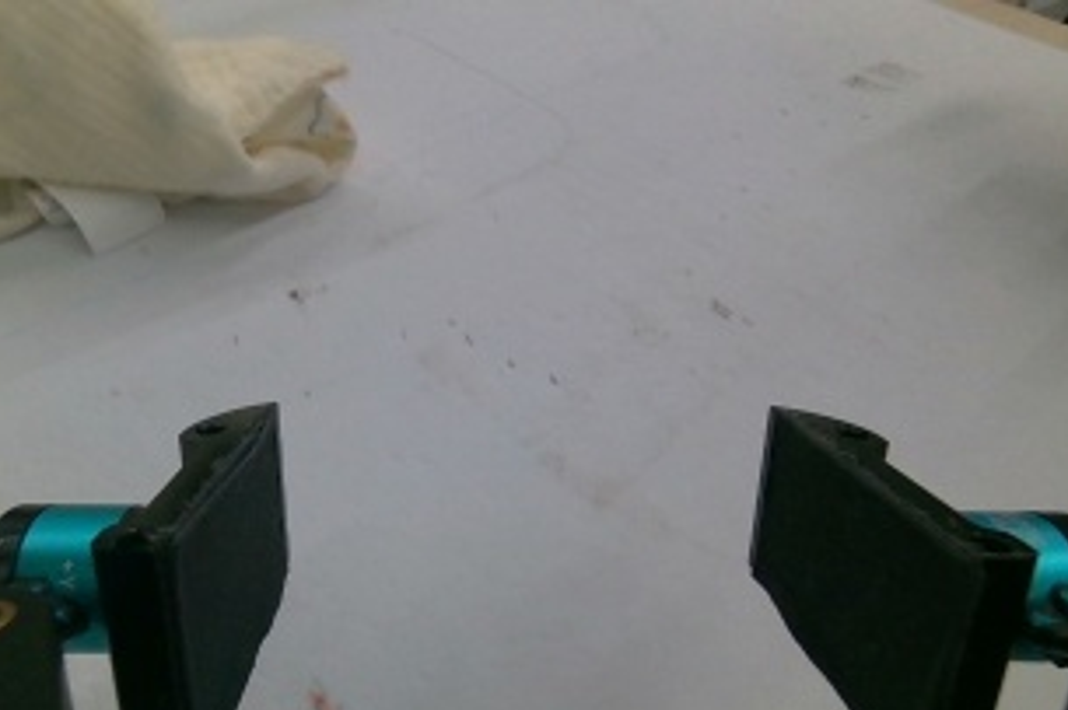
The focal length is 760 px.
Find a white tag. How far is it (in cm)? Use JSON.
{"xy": [117, 215], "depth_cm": 25.8}
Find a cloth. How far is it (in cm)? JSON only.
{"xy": [43, 92], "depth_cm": 22.6}
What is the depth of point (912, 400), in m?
0.247
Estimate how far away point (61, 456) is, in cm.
20.3
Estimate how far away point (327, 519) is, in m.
0.198
